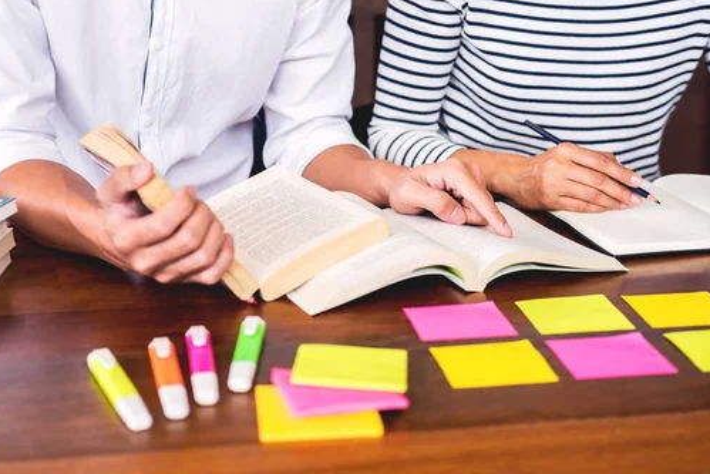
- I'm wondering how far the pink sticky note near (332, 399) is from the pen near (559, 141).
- 519 millimetres
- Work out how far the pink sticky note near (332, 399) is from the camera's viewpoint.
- 975 millimetres
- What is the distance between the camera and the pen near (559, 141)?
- 1415 millimetres
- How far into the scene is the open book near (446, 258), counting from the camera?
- 1151 millimetres
